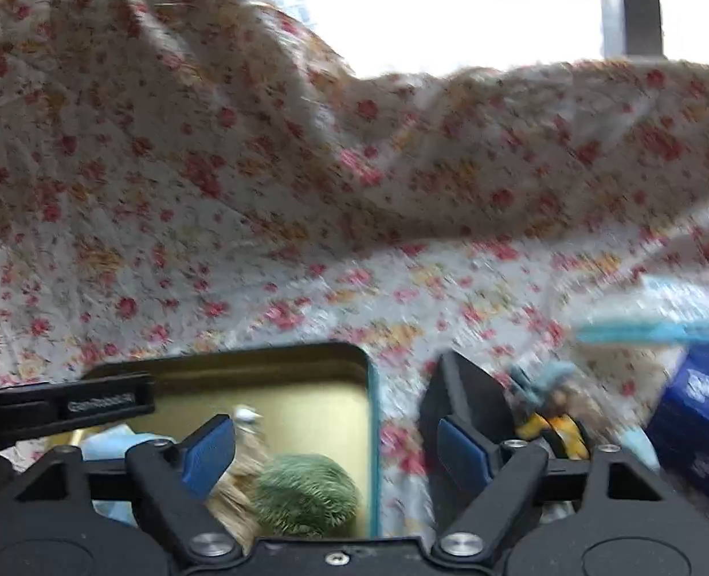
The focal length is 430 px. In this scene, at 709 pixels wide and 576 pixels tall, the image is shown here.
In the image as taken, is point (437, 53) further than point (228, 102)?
Yes

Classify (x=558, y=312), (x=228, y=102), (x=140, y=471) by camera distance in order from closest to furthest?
(x=140, y=471)
(x=558, y=312)
(x=228, y=102)

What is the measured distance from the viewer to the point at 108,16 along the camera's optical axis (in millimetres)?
376

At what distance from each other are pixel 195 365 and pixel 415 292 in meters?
0.216

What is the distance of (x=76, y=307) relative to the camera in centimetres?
42.5

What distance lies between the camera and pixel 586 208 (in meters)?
0.413

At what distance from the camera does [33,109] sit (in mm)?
385

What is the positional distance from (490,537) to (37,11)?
65.7 cm

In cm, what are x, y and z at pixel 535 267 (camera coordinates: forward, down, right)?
(40.3, -2.2, 18.2)

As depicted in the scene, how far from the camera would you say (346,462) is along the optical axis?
27.7cm

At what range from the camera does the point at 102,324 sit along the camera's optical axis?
1.399 feet

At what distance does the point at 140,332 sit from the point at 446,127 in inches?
16.18

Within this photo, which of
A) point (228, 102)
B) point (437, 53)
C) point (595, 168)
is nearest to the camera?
point (595, 168)

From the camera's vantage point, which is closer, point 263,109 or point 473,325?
point 473,325

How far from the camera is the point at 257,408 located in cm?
32.8

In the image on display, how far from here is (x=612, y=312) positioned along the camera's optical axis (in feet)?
0.907

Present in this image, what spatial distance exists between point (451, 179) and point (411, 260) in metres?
0.105

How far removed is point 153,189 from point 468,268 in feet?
1.176

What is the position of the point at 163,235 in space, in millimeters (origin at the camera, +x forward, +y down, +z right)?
(452, -63, -217)

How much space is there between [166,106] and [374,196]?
262mm

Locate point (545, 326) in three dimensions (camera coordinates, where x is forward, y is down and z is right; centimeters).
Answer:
(33.5, 3.0, 16.1)

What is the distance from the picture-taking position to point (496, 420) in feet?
0.770

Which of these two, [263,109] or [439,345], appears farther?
[263,109]
